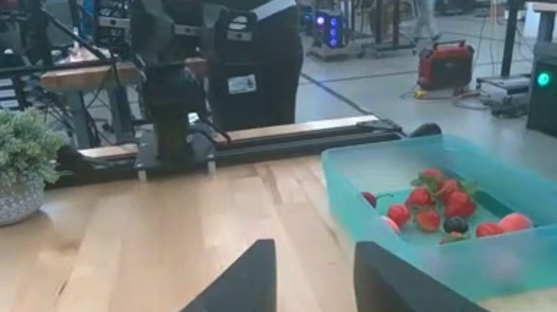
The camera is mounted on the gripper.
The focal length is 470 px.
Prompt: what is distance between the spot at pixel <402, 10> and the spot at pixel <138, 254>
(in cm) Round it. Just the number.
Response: 522

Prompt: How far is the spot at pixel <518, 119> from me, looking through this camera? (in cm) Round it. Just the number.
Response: 364

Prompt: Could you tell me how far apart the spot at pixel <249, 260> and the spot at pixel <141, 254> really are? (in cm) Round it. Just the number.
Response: 44

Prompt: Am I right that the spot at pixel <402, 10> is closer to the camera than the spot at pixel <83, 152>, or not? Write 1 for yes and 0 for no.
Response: 0

